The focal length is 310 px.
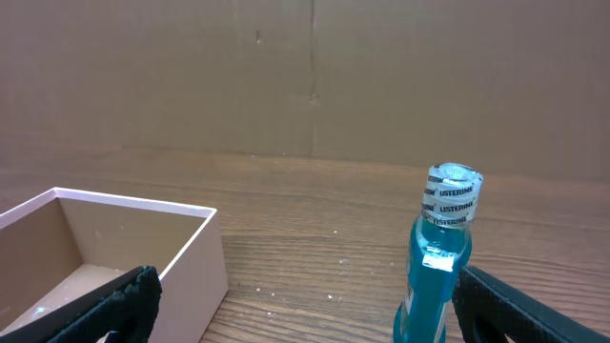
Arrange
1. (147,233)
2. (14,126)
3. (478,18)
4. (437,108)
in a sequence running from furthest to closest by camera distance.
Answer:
1. (14,126)
2. (437,108)
3. (478,18)
4. (147,233)

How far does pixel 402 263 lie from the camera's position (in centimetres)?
36.7

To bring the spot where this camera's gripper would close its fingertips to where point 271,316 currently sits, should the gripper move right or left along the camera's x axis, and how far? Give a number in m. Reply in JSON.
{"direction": "left", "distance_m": 0.030}

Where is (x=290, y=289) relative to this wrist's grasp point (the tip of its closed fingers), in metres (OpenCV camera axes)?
(-0.013, 0.094, 0.238)

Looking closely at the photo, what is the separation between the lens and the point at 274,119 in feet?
2.040

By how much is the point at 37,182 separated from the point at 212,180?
31.4cm

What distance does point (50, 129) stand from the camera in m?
0.736

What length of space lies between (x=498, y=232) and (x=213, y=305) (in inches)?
14.82

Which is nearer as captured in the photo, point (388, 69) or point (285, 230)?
point (285, 230)

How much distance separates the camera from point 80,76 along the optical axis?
25.93 inches

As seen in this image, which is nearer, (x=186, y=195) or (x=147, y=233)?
(x=147, y=233)

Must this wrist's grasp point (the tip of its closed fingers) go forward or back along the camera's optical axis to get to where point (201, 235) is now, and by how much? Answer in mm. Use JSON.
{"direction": "forward", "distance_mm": 165}

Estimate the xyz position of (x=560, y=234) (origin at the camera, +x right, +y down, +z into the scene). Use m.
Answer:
(0.349, 0.087, 0.413)

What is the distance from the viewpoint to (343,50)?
541 millimetres

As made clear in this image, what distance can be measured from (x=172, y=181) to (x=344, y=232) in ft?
1.071

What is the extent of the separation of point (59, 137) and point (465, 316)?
92.1 centimetres

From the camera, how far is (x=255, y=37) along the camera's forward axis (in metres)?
0.558

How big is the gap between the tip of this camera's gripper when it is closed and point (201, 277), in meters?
0.200

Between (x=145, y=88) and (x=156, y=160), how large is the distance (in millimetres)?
154

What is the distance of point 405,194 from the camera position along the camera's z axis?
511 millimetres

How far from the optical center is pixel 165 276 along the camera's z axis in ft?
0.697

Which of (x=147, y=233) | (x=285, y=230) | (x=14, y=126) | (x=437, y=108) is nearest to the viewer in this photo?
(x=147, y=233)

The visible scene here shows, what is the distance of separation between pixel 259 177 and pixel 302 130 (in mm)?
132

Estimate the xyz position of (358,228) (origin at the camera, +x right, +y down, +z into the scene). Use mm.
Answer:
(79, 81, 430)

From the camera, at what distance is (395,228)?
1.410 ft

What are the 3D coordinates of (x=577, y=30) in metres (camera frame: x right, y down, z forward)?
(0.416, -0.213, 0.465)

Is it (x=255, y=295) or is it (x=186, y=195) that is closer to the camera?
(x=255, y=295)
